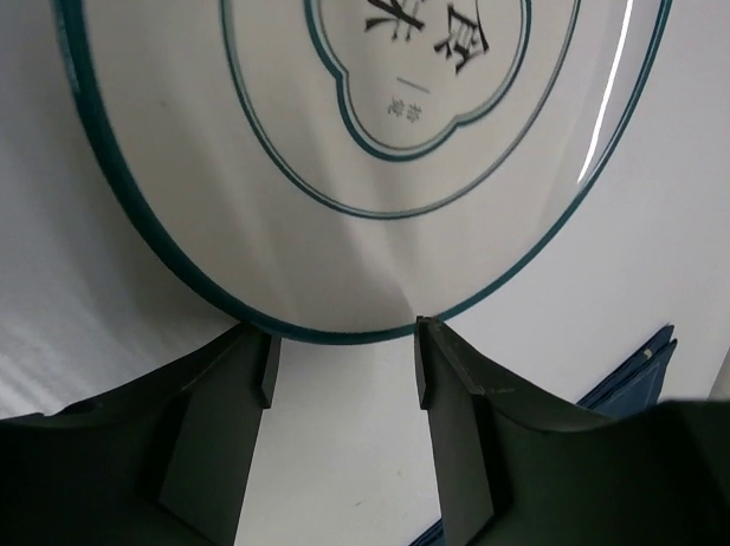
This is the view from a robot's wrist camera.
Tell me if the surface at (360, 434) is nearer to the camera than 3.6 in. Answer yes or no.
No

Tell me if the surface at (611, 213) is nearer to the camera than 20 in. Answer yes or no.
Yes

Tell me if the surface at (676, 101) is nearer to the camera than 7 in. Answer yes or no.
No

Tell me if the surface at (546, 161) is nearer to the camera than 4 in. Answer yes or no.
No

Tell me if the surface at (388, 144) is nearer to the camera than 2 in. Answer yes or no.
No

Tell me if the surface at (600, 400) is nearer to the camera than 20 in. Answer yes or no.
Yes

